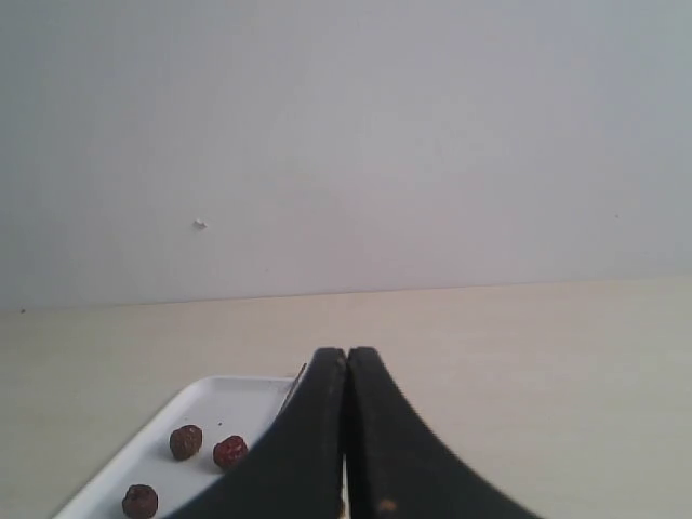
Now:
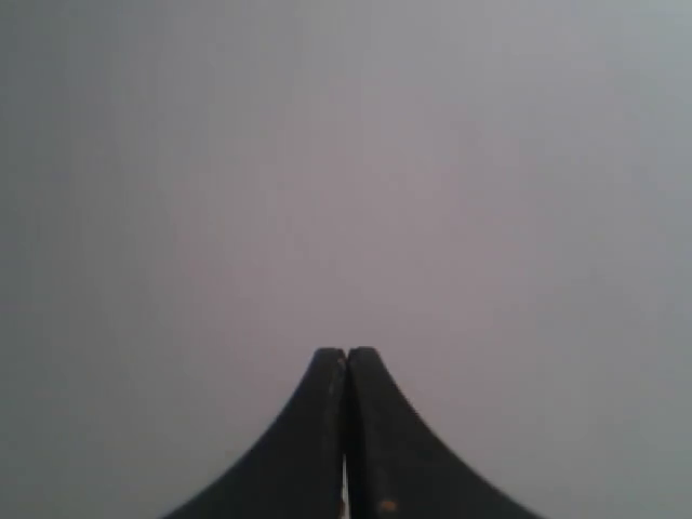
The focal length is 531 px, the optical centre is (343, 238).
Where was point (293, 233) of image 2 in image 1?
out of view
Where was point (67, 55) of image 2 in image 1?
out of view
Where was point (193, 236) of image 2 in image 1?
out of view
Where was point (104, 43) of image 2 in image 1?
out of view
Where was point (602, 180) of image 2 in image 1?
out of view
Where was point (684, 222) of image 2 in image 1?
out of view
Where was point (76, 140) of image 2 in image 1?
out of view
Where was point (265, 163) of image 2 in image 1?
out of view
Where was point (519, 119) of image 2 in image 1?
out of view
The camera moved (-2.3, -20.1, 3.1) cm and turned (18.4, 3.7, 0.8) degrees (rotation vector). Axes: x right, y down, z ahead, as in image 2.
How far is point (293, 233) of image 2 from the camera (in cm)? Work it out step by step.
Match in image 1: out of view, so can't triangulate
Estimated depth ≈ 36.0 cm
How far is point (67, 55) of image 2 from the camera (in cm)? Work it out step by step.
Match in image 1: out of view, so can't triangulate
Estimated depth ≈ 36.6 cm
